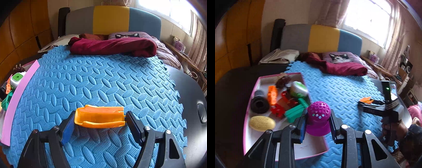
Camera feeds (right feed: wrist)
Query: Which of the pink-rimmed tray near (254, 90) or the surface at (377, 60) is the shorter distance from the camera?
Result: pink-rimmed tray near (254, 90)
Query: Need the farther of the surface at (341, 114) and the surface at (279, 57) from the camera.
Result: surface at (279, 57)
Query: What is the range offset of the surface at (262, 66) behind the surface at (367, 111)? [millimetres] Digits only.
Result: 232
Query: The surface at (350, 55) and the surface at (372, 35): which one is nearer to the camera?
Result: surface at (350, 55)
